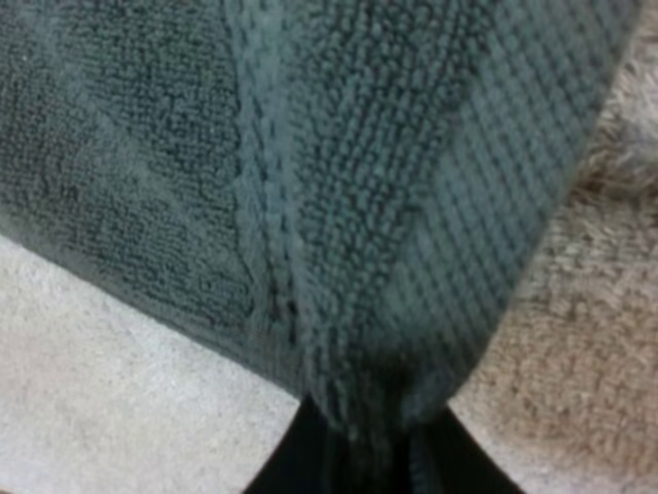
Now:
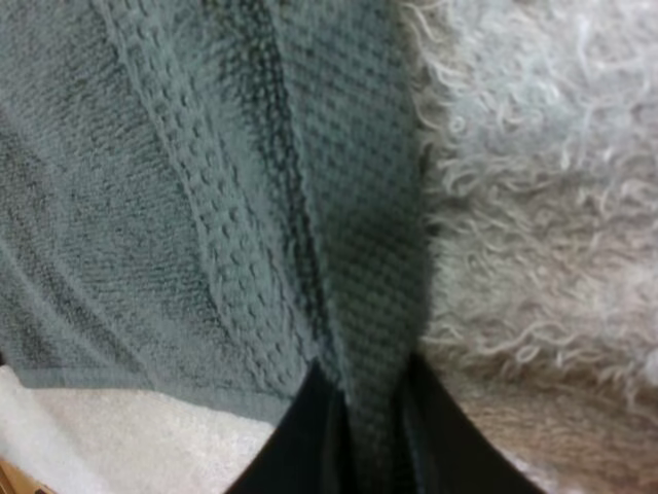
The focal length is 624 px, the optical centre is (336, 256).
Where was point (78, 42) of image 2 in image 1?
out of view
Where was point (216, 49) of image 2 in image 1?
out of view
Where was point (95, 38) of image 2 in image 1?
out of view
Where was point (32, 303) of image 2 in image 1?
out of view
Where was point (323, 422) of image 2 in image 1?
on the gripper
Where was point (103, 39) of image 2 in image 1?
out of view
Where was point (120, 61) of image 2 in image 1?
out of view
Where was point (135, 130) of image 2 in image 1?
out of view
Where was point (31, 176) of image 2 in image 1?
out of view
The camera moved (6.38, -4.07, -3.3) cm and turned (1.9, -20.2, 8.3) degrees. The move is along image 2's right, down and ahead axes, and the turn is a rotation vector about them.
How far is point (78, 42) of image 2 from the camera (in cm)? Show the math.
Same point in image 1: out of view, so can't triangulate
Estimated depth ≈ 14.8 cm
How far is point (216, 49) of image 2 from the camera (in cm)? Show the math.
Same point in image 1: out of view, so can't triangulate
Estimated depth ≈ 11.3 cm
